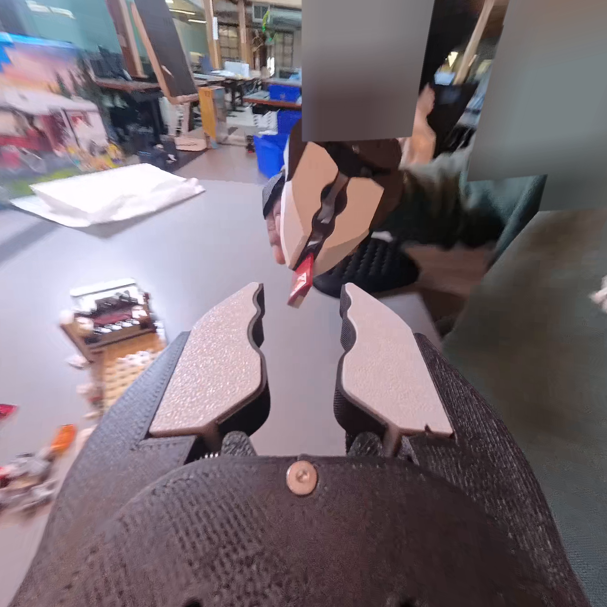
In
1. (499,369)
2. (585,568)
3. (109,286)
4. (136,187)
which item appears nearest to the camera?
(585,568)

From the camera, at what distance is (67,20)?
372.5 cm

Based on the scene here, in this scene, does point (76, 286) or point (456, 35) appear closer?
point (456, 35)

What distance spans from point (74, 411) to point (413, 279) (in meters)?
0.41

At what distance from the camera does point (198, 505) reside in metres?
0.05

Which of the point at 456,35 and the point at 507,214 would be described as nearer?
the point at 456,35

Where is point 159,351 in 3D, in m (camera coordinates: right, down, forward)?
(-0.133, 0.044, 0.235)

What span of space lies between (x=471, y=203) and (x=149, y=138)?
455.7cm

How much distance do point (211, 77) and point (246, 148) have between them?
17.526 ft

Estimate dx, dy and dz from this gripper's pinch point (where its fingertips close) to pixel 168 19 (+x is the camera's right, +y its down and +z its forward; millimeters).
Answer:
(-474, -992, 752)

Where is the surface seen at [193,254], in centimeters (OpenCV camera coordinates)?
(-17.1, -7.6, 39.5)

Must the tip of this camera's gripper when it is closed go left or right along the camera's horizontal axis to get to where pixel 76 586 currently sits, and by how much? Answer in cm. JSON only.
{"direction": "left", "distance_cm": 3.3}

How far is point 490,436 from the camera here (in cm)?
6.1

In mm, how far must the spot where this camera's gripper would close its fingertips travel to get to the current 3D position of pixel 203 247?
322

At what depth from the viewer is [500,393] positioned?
20.2cm

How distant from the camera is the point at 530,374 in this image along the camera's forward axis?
7.31 inches

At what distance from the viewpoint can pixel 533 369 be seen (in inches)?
7.26

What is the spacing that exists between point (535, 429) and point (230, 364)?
213 millimetres

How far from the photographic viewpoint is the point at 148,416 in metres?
0.06

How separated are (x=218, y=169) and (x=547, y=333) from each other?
93.5 cm

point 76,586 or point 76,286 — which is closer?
point 76,586

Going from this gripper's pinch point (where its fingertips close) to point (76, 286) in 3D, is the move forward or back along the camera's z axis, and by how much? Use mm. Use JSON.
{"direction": "forward", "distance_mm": 172}

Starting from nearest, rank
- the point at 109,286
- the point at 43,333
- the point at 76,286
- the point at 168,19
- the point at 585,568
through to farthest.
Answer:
the point at 585,568 < the point at 109,286 < the point at 43,333 < the point at 76,286 < the point at 168,19

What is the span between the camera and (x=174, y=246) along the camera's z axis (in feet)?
1.33

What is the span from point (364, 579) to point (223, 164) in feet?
3.48

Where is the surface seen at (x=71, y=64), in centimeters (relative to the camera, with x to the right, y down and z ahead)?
(-42.3, -43.5, 46.4)

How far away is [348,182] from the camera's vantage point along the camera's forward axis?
0.18 meters
